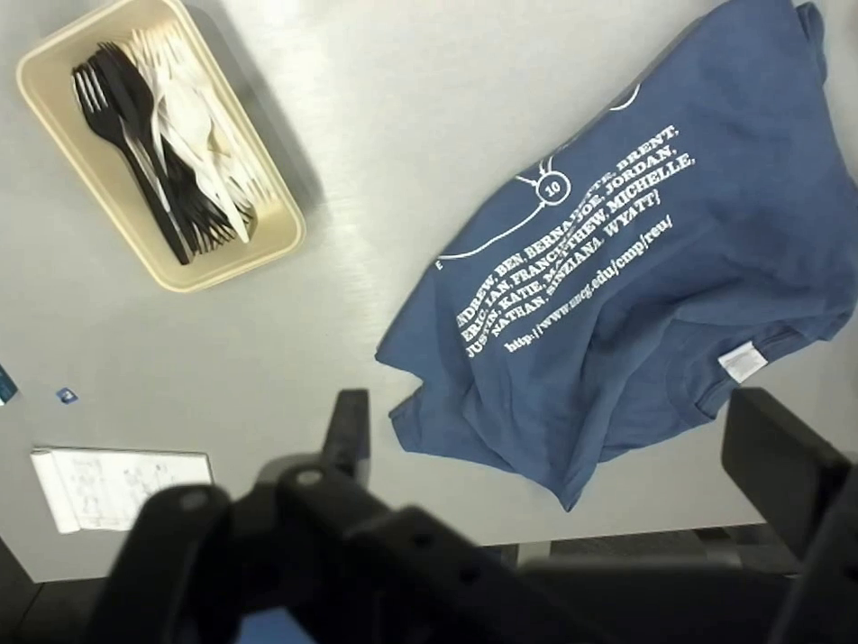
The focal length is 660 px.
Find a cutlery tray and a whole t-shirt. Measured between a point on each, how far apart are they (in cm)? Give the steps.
Cutlery tray: at (162, 153), depth ≈ 56.2 cm
Whole t-shirt: at (649, 243), depth ≈ 58.1 cm
Gap in the image plane ≈ 42.7 cm
Depth gap = 58.1 - 56.2 = 1.9 cm
Total distance = sqrt(gap in the image plane^2 + depth gap^2) = sqrt(42.7^2 + 1.9^2) = 42.7 cm
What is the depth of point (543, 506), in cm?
77.6
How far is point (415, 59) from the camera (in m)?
0.523
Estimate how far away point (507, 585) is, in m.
0.083
